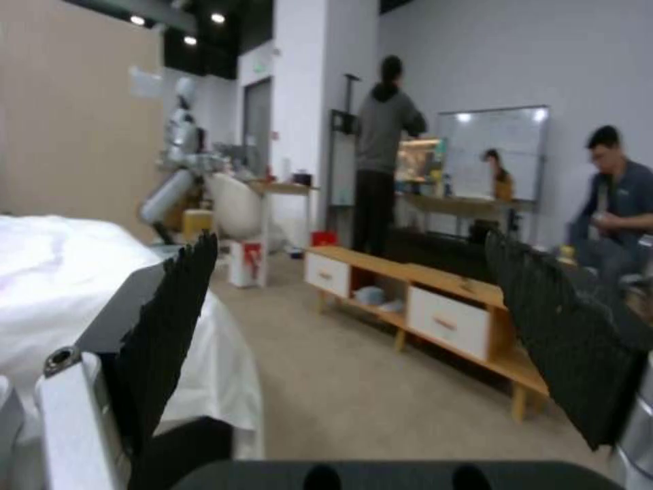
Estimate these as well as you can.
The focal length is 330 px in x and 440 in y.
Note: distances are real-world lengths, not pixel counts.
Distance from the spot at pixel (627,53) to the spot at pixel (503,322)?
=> about 11.5 ft
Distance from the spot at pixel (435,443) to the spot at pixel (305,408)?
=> about 1.8 ft
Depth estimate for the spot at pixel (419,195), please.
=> about 11.1 ft
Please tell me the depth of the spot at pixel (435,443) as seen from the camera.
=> about 4.3 ft
